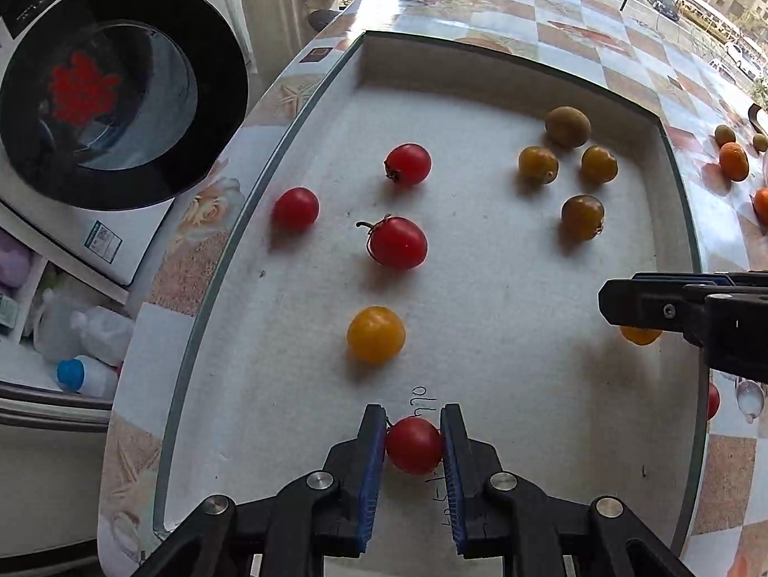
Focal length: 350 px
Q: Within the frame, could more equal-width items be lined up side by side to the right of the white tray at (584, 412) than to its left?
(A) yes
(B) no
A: B
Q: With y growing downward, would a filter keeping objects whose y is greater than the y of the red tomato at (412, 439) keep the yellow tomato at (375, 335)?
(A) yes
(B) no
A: B
